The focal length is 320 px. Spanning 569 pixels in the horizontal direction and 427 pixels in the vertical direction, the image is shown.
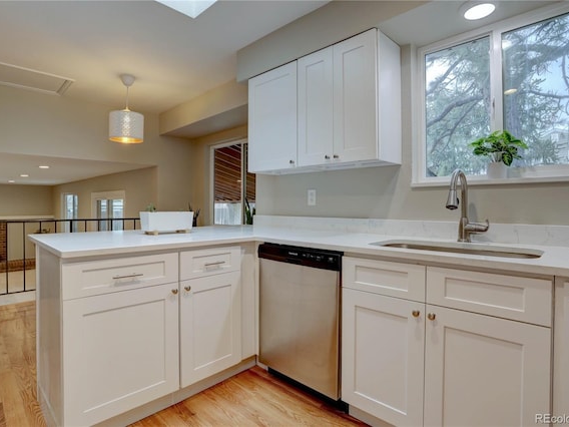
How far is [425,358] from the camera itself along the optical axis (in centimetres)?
133

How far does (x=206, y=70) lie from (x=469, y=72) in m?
2.06

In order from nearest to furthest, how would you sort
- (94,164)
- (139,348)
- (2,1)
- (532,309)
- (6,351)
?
(532,309)
(139,348)
(2,1)
(6,351)
(94,164)

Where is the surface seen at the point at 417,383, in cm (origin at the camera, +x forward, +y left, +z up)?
(136, -55, -71)

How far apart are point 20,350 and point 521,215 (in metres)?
3.36

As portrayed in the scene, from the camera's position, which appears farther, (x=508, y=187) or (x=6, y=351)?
(x=6, y=351)

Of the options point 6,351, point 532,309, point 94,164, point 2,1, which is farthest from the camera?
point 94,164

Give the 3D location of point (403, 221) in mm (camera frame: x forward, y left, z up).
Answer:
(2003, -730, -46)

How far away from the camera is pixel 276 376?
6.56 feet

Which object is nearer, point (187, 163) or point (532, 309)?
point (532, 309)

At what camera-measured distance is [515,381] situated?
44.8 inches

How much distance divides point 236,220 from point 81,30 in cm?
235

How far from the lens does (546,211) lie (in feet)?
5.15

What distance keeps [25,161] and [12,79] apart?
1.70 metres

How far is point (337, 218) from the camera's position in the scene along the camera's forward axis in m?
2.32

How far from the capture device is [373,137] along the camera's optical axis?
1.84 m

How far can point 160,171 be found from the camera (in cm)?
414

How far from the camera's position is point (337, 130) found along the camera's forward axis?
6.55 feet

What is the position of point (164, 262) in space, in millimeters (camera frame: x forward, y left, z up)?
(1605, 599, -243)

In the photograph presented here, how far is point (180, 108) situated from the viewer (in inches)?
148

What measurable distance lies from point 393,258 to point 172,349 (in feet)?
3.87

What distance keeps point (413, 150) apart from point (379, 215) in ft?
1.47

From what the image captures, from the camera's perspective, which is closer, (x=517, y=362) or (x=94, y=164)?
(x=517, y=362)
